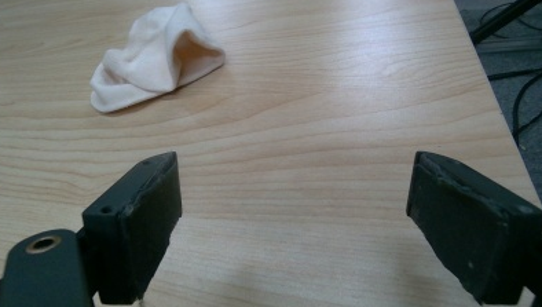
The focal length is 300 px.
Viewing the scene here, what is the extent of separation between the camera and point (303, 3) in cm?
25.5

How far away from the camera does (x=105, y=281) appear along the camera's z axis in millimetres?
67

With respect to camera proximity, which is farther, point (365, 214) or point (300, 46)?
point (300, 46)

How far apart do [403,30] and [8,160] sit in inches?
10.81

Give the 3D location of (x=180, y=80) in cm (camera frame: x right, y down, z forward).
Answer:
(-6.3, -5.1, 20.7)

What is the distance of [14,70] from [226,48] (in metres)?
0.214

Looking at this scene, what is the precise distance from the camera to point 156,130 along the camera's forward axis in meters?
0.184

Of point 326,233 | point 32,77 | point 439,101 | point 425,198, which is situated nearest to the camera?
point 425,198

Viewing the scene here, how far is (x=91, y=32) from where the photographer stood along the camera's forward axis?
0.306 m

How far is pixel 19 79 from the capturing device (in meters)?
0.267

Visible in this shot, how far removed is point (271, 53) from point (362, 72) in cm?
6.8

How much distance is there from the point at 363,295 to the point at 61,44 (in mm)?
351

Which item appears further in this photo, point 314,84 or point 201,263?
point 314,84

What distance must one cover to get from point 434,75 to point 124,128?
7.46 inches

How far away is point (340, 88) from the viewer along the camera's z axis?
17.6 centimetres

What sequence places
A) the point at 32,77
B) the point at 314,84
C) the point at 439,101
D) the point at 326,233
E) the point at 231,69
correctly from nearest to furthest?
the point at 326,233, the point at 439,101, the point at 314,84, the point at 231,69, the point at 32,77

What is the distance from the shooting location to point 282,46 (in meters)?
0.218

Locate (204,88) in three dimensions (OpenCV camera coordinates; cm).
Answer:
(-4.5, -4.4, 20.2)

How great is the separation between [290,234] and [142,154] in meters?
0.100

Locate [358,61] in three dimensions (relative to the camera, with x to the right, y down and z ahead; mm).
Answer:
(55, -59, 189)

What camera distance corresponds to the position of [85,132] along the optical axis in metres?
0.195

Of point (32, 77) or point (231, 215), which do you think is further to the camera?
point (32, 77)

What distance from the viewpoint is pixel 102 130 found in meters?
0.194
